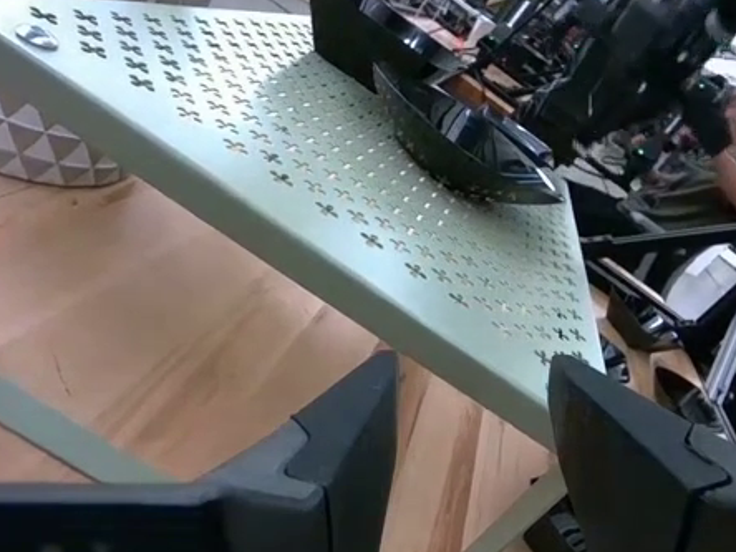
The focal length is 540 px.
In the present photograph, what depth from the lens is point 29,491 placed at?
37mm

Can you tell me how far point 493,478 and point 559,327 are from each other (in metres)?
0.173

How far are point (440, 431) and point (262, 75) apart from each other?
0.232 metres

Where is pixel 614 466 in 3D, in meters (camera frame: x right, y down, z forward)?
(0.036, 0.028, 0.074)

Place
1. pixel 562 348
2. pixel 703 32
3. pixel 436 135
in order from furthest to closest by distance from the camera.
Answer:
pixel 703 32 → pixel 436 135 → pixel 562 348

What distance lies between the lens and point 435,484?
301 mm

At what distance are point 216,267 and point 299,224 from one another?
0.717ft

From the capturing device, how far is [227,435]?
26.5 centimetres

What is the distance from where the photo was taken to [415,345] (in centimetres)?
15.3

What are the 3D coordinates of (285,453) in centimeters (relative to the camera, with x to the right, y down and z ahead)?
(-1.0, 2.1, 6.5)

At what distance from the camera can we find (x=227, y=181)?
14.8 cm

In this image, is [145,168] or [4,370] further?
[4,370]

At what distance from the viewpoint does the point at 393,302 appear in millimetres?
148

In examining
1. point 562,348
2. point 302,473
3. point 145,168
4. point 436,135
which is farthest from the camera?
point 436,135

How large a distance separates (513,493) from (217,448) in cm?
18.3

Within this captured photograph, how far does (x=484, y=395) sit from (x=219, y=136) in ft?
0.355

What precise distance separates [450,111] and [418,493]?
200 millimetres

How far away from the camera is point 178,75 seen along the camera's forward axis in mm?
177

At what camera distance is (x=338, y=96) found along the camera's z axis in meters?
0.249

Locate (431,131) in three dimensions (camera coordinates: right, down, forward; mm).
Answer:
(25, -55, 204)

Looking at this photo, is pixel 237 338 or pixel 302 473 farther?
pixel 237 338

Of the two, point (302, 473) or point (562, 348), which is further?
point (562, 348)

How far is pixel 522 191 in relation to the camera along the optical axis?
0.745ft
